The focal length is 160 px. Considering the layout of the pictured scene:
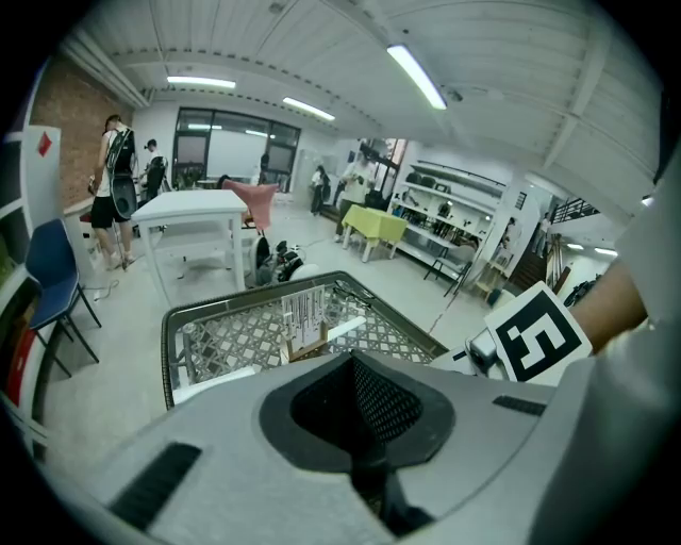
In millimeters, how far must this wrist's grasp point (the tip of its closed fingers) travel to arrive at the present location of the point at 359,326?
356

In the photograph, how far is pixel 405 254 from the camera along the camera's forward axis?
3.498m

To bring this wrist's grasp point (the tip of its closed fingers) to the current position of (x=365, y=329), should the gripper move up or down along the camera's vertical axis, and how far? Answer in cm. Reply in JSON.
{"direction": "down", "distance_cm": 10.7}

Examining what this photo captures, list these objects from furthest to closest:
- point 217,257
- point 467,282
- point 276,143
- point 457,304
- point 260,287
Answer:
point 276,143 → point 467,282 → point 457,304 → point 217,257 → point 260,287

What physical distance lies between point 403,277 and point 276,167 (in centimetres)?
473.7

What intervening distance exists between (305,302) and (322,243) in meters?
2.541

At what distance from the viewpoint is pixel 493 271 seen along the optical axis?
239.7cm

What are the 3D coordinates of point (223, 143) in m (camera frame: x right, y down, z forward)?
(-3.180, -3.385, 2.882)

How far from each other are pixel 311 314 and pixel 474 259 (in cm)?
278.6

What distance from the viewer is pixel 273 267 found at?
1217 mm

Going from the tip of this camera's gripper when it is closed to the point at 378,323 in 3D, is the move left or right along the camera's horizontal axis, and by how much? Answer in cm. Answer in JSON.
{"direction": "right", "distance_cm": 8.9}

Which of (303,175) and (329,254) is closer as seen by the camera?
(329,254)

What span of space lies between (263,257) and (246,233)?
4.799ft

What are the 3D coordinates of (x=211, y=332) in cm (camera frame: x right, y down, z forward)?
(-30.9, 13.5, 29.3)

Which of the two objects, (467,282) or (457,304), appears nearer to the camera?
(457,304)

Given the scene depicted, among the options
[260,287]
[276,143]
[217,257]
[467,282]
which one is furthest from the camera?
[276,143]

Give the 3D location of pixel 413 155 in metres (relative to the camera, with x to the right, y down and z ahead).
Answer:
(2.357, -4.181, 4.744)

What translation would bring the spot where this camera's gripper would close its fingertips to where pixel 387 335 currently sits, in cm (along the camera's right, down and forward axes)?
(11.1, 12.8, 33.4)

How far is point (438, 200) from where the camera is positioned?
2.985m

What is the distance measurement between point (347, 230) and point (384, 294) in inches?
48.47

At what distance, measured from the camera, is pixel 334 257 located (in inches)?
94.42

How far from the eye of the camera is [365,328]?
450 millimetres

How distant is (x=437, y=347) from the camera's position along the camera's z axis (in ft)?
1.371

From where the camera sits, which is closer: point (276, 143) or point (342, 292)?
point (342, 292)

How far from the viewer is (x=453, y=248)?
7.719 ft

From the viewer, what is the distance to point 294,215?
3.816 meters

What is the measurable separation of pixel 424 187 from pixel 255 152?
4462mm
